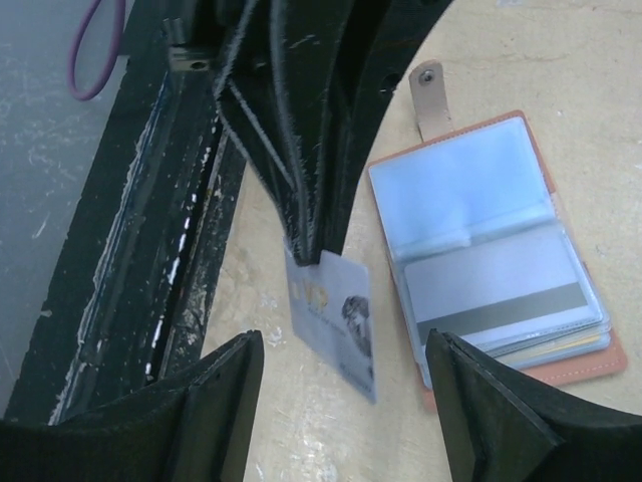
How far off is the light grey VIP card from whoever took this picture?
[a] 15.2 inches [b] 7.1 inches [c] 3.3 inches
b
